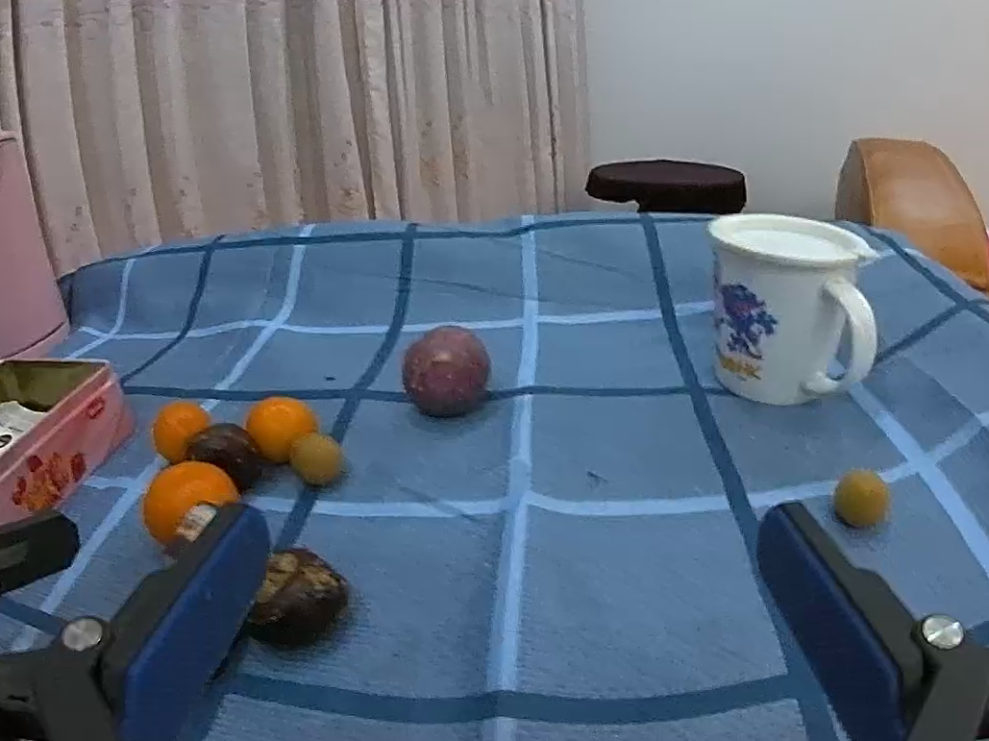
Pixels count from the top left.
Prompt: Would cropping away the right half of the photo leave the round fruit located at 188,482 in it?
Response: yes

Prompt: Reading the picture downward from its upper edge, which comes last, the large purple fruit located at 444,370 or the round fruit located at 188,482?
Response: the round fruit

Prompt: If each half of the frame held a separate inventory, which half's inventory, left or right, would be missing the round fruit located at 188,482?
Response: right

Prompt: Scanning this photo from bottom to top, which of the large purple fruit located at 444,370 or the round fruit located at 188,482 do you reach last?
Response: the large purple fruit

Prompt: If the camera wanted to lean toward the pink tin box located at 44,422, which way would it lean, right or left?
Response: left

